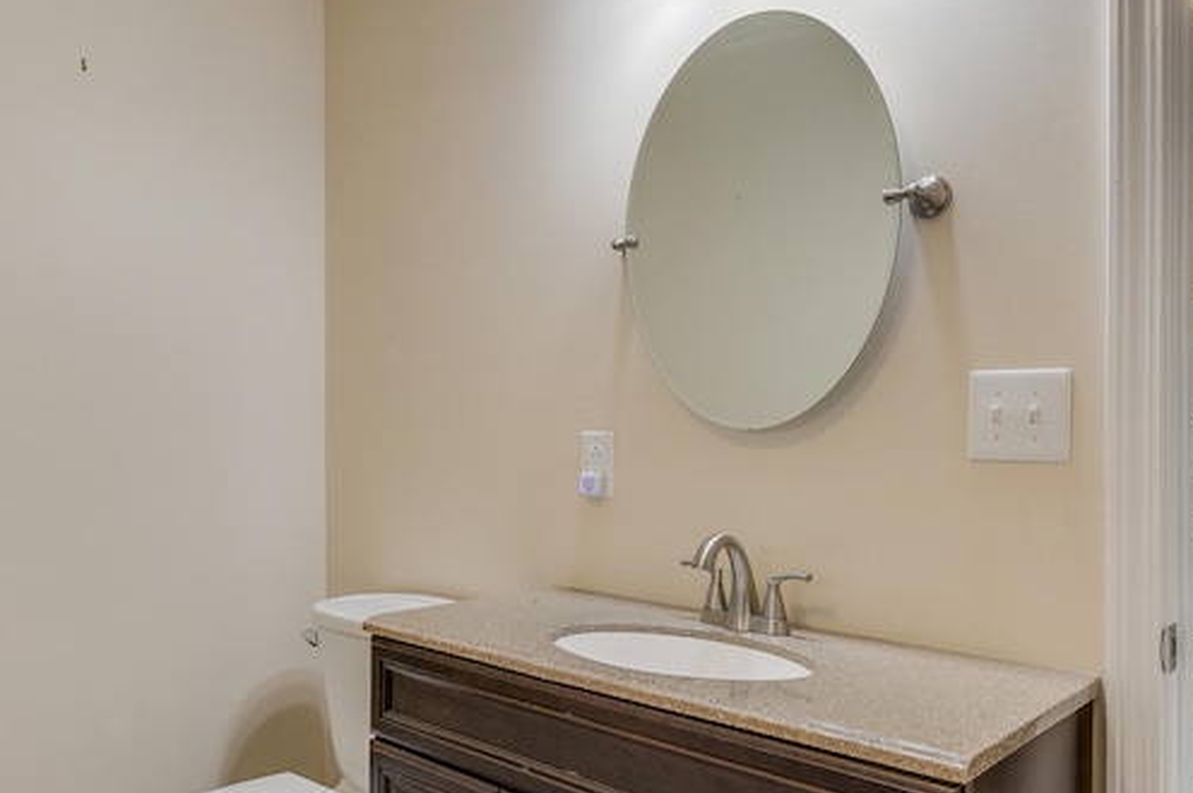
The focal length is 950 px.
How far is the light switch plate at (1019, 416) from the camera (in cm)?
130.5
